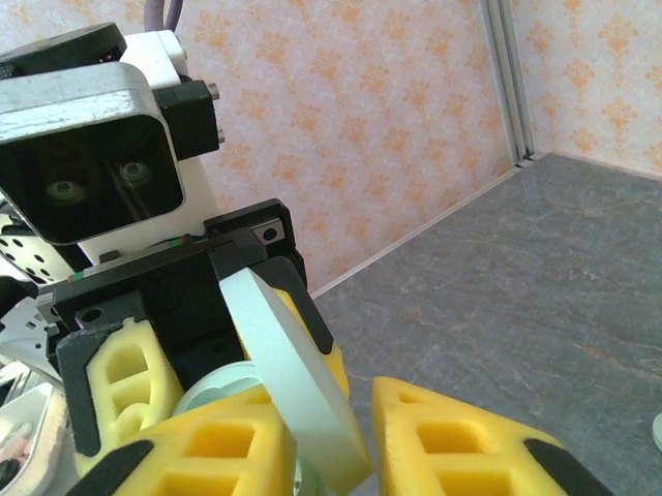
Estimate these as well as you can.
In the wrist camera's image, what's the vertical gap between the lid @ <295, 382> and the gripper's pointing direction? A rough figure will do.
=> Up 19 millimetres.
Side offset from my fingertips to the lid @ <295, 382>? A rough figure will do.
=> Left 7 millimetres.
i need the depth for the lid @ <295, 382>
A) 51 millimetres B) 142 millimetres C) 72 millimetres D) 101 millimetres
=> C
